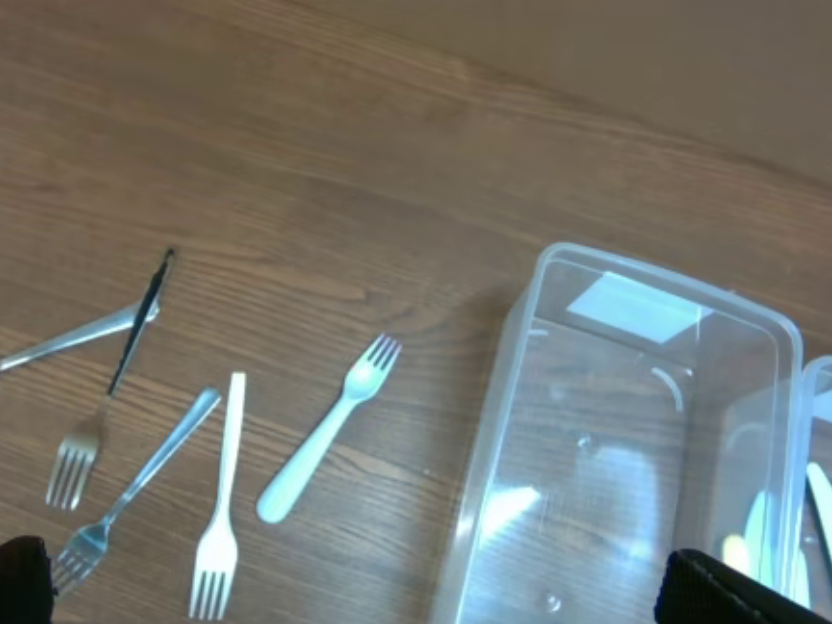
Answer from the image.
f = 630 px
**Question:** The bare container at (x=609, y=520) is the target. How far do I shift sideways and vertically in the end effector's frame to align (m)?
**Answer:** right: 0.185 metres, then down: 0.245 metres

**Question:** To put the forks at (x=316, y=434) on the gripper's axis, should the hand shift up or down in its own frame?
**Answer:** down

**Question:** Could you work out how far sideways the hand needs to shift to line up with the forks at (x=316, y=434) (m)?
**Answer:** left: 0.030 metres

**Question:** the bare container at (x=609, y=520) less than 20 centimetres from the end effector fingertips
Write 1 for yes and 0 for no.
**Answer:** 0

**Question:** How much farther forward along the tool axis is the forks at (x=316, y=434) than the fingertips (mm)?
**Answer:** 308 millimetres

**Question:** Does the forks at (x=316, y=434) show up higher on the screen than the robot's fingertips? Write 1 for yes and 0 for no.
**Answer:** 1

